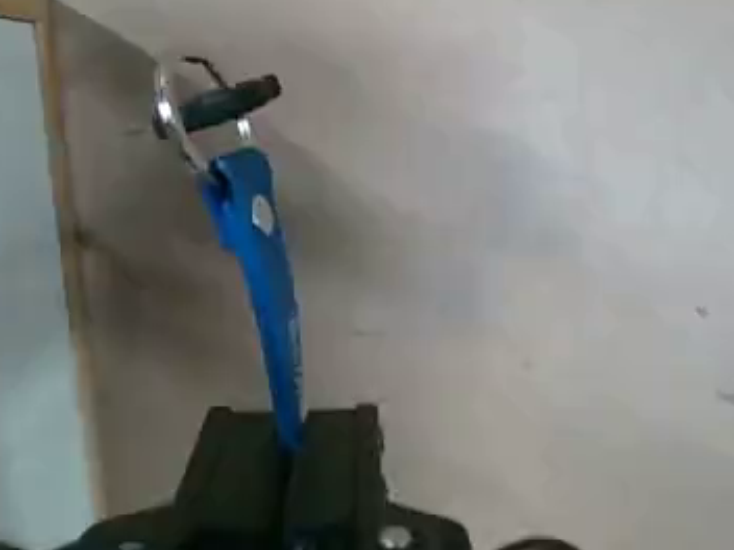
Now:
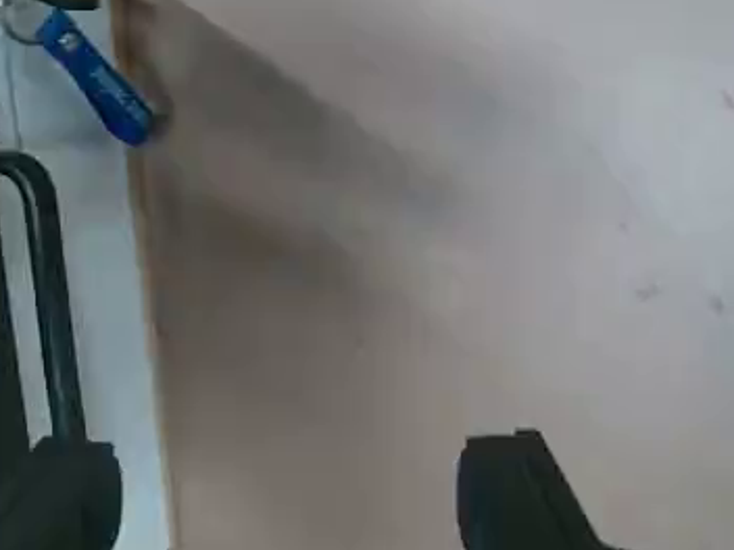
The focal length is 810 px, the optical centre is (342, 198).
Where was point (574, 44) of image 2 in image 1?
[631, 78]
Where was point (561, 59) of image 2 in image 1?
[615, 98]
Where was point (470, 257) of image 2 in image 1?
[504, 362]
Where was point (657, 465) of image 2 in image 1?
out of view
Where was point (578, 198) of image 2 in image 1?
[644, 279]
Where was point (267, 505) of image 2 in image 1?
out of view
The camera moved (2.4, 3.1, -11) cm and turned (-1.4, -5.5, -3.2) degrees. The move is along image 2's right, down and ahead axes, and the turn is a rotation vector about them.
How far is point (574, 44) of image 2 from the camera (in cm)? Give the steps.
Same point in image 1: (631, 78)
Lens distortion: small
Without the rotation = (631, 78) rotated by (1.4, 5.5, 3.2) degrees = (731, 72)
Shift in x = 731 - 574 = 157 px
Pixels from centre = 731 - 342 = 389 px
Depth = (focal length × move right - pixels from centre × move ahead) / shift = (810 × 2.4 - 389 × (-11)) / 157 = (1944 - (-4279)) / 157 = 6223 / 157 = 39.6 cm
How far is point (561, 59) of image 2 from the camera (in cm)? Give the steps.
Same point in image 1: (615, 98)
Lens distortion: small
Without the rotation = (615, 98) rotated by (1.4, 5.5, 3.2) degrees = (712, 92)
Shift in x = 712 - 561 = 151 px
Pixels from centre = 712 - 342 = 370 px
Depth = (focal length × move right - pixels from centre × move ahead) / shift = (810 × 2.4 - 370 × (-11)) / 151 = (1944 - (-4070)) / 151 = 6014 / 151 = 39.8 cm
